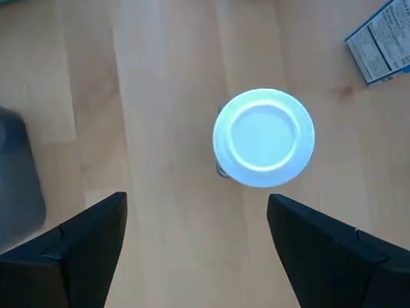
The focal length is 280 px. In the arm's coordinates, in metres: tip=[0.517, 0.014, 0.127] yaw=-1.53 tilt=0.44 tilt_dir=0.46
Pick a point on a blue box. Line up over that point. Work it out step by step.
Blue box: at (399, 39)
Where the gripper would land: (211, 186)
Offset right in the image ≈ 0.111 m
Offset up in the image ≈ 0.090 m
Image right, in the arm's axes = (cos(yaw), sin(yaw)) = (cos(-1.53), sin(-1.53)) = (0.041, -0.999)
Image up, in the arm's axes = (-sin(yaw), cos(yaw)) = (0.999, 0.041)
Move = offset right · image right + offset up · image up = 0.111 · (0.041, -0.999) + 0.090 · (0.999, 0.041) = (0.094, -0.107) m
Goal = tip + move = (0.517, 0.014) + (0.094, -0.107) = (0.611, -0.093) m
Length of the move = √(0.094² + (-0.107)²) = 0.142 m
Lined up before moving (within 0.02 m)? 0.142 ≥ 0.02, so no
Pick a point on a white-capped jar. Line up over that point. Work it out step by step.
White-capped jar: at (262, 138)
Where the gripper would land: (211, 186)
Offset right in the image ≈ 0.027 m
Offset up in the image ≈ 0.028 m
Image right, in the arm's axes = (cos(yaw), sin(yaw)) = (cos(-1.53), sin(-1.53)) = (0.041, -0.999)
Image up, in the arm's axes = (-sin(yaw), cos(yaw)) = (0.999, 0.041)
Move = offset right · image right + offset up · image up = 0.027 · (0.041, -0.999) + 0.028 · (0.999, 0.041) = (0.029, -0.026) m
Goal = tip + move = (0.517, 0.014) + (0.029, -0.026) = (0.546, -0.012) m
Length of the move = √(0.029² + (-0.026)²) = 0.039 m
Lined up before moving (within 0.02 m)? 0.039 ≥ 0.02, so no
